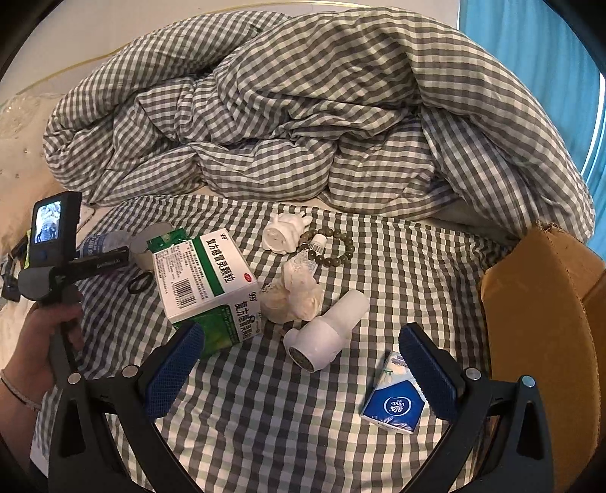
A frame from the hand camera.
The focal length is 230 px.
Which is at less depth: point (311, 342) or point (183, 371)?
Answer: That's point (183, 371).
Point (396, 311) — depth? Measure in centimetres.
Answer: Depth: 25.9 cm.
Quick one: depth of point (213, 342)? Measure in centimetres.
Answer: Close to 19.3 cm.
